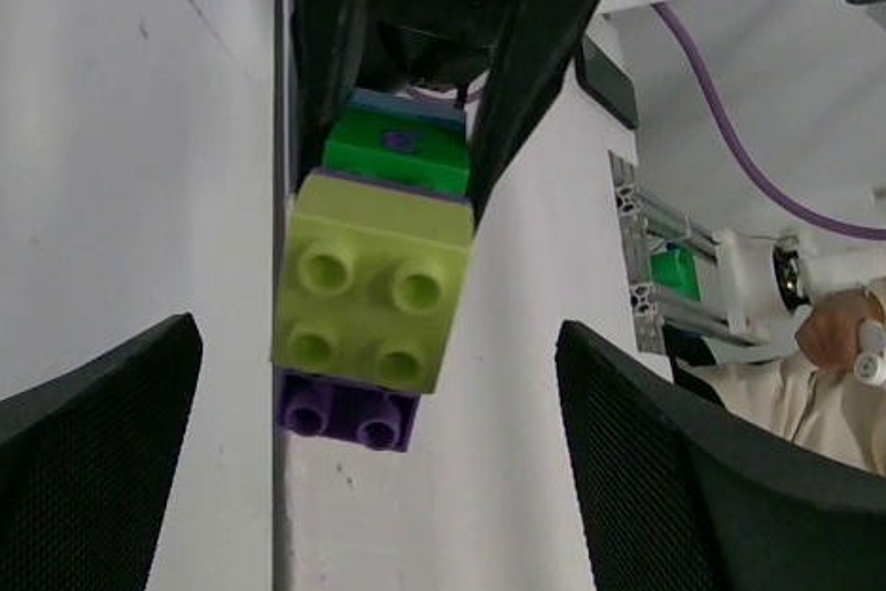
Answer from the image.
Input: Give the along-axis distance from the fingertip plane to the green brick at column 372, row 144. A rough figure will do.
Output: Only counting the approach direction, the green brick at column 372, row 144 is forward of the fingertip plane by 4 centimeters.
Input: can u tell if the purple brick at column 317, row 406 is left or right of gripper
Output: Relative to the end effector, the purple brick at column 317, row 406 falls on the left.
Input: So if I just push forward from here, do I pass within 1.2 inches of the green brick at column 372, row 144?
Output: Yes
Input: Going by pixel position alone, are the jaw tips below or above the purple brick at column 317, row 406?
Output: The jaw tips appear above the purple brick at column 317, row 406 in the 2D image.
